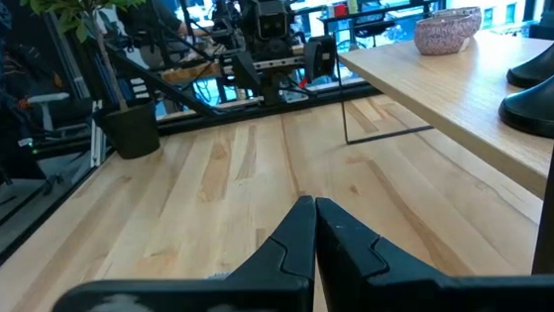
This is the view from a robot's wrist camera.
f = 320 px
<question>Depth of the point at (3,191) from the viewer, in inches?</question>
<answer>110.6 inches.</answer>
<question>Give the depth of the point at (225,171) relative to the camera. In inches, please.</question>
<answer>20.7 inches.</answer>
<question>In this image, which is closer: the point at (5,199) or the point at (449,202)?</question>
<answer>The point at (449,202).</answer>
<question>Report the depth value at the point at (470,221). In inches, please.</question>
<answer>12.6 inches.</answer>
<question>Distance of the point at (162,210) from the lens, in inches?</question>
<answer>18.0 inches.</answer>
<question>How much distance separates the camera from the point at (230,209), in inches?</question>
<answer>16.8 inches.</answer>
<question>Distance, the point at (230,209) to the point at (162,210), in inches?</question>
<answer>4.1 inches.</answer>
